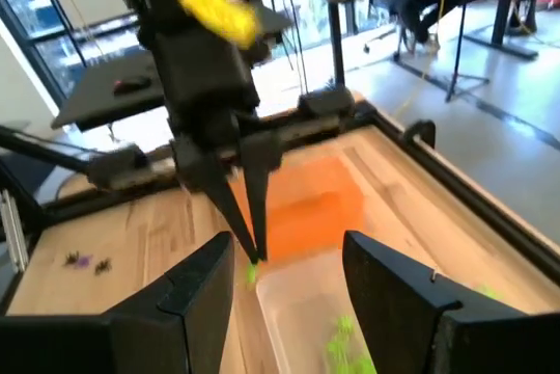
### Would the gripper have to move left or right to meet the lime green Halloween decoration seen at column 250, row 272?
For the lime green Halloween decoration seen at column 250, row 272, it's left.

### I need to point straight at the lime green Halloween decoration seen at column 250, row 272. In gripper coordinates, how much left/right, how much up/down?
To center the lime green Halloween decoration seen at column 250, row 272 on the tool axis, the gripper moves 27 mm to the left and 230 mm down.

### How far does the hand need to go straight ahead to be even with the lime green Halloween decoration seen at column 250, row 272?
315 mm from the fingertips.

